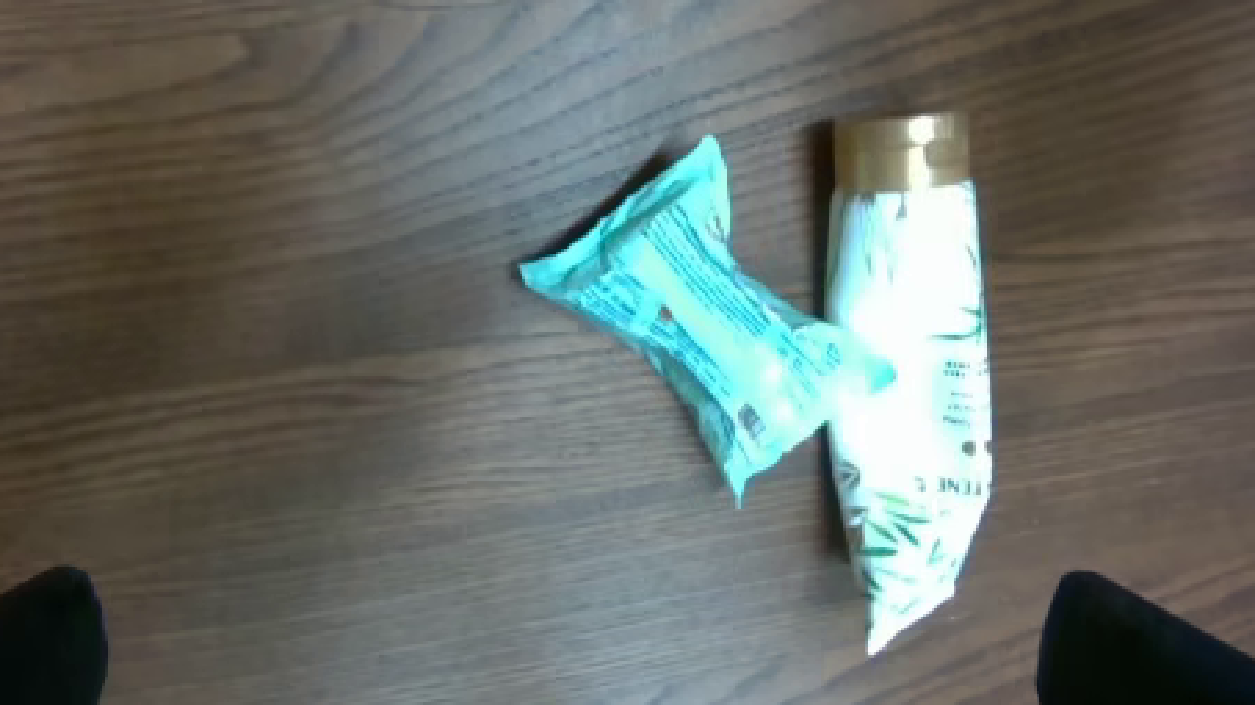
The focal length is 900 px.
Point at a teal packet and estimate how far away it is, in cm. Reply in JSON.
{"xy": [750, 358], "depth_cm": 32.8}
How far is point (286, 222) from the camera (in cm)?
33.1
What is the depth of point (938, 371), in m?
0.34
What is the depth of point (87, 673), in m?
0.09
